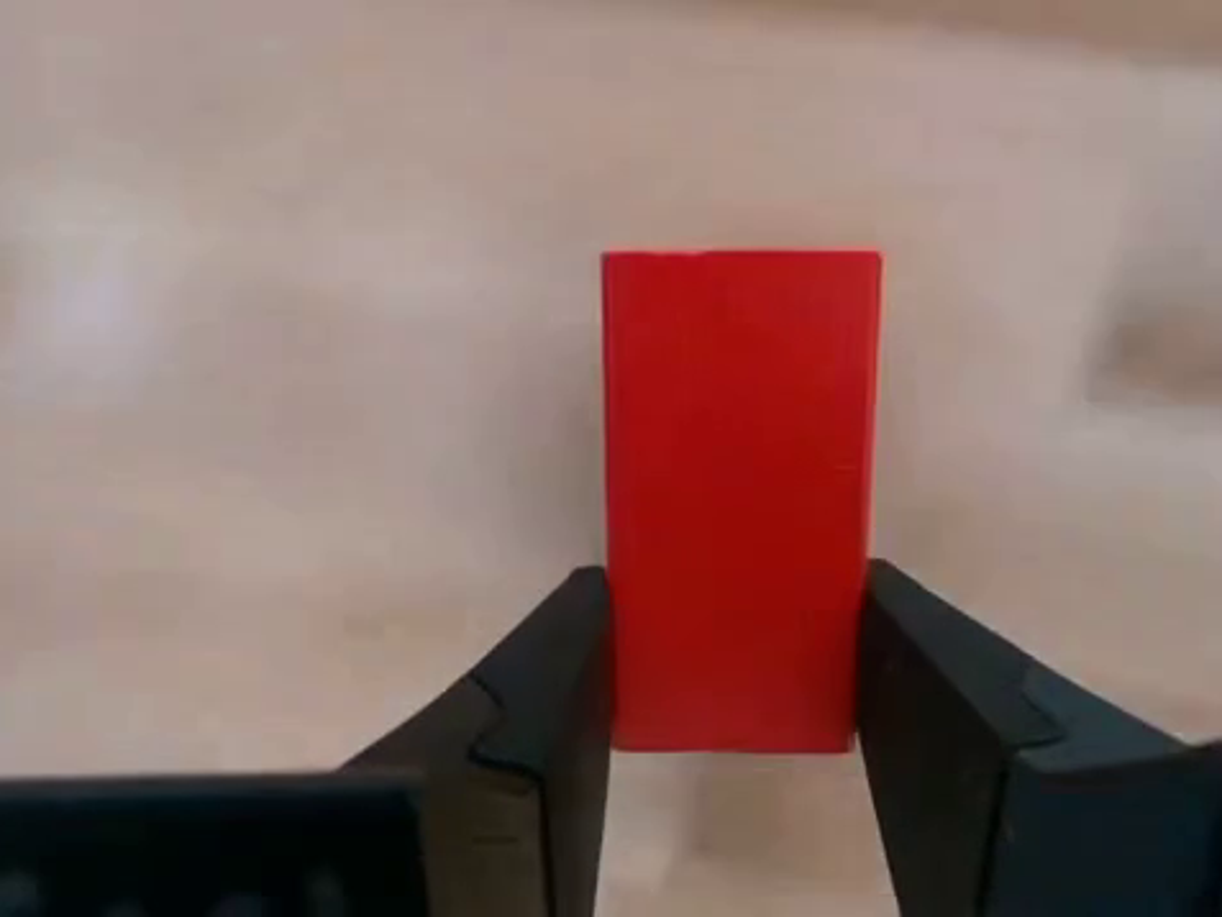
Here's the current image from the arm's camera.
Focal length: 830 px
The width across the red bar block works out to 2.9 cm.
Tip to tip, the red bar block measures about 5.7 cm.
By my estimate, the red bar block is 9.0 cm from the camera.
